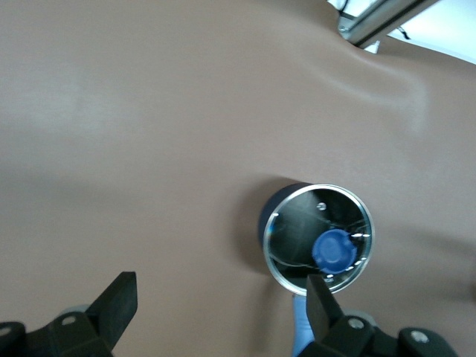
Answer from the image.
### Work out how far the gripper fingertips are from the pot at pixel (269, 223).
Approximately 25.6 centimetres.

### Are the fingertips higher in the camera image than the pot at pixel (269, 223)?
No.

